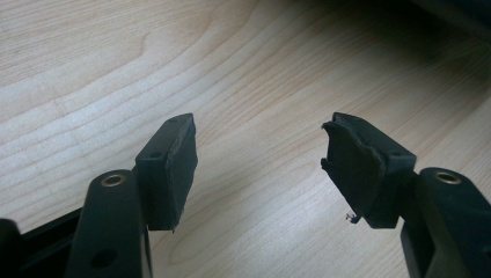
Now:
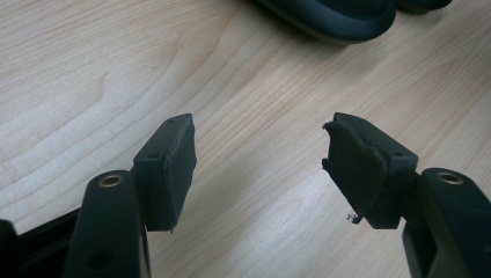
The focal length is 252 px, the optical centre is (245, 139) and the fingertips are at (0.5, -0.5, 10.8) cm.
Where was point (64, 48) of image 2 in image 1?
[113, 8]
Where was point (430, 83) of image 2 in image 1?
[441, 77]
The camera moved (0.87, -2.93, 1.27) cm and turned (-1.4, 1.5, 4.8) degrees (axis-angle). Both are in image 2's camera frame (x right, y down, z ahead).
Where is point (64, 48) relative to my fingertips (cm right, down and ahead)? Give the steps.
Same point in image 1: (113, 8)
Lens distortion: small
With the camera's turn undone = (113, 8) rotated by (1.4, -1.5, -4.8) degrees = (92, 10)
Disparity in y = 10 - 48 = -38 px
Pixels from centre = 10 - 139 = -129 px
Depth = (focal length × move down - pixels from centre × move ahead) / disparity = (252 × (-2.93) - (-129) × 1.27) / (-38) = (-738.36 - (-163.83)) / (-38) = -574.53 / (-38) = 15.1 cm
Right of the camera ≈ -11.0 cm
Down from the camera ≈ -5.5 cm
Offset = (right, down, depth) - fingertips = (-11.0, -5.5, 15.1) - (0.5, -0.5, 10.8) = (-11.5, -5.0, 4.3) cm
Would the fingertips close on that exact spot? no
